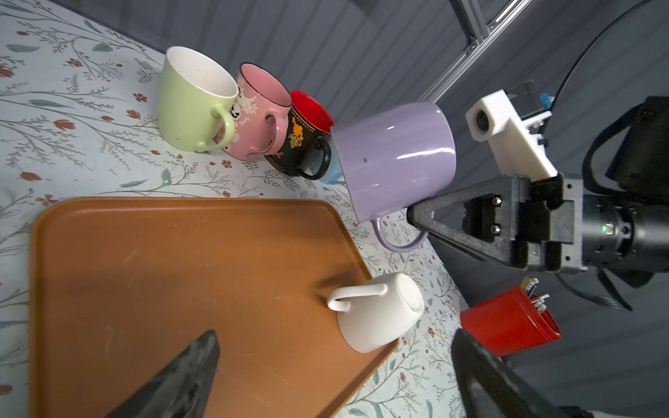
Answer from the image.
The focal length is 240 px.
<question>distance from camera to the green mug @ (x=198, y=87)?</question>
<answer>26.9 centimeters</answer>
<question>how much left or right till im lined up with the green mug @ (x=198, y=87)</question>
<answer>Left: 15.2 centimeters</answer>
<question>how far is the handle @ (x=377, y=289) off the gripper centerline, left or right?</question>
<answer>Right: 5.6 centimeters</answer>
<question>Please say whether the pale purple ceramic mug @ (x=395, y=147) lies to the right of the robot's hand.</question>
<answer>Yep</answer>
<question>side-to-side offset of the rectangular orange plastic tray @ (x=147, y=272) from fingertips</question>
<answer>Left: 17.6 centimeters</answer>
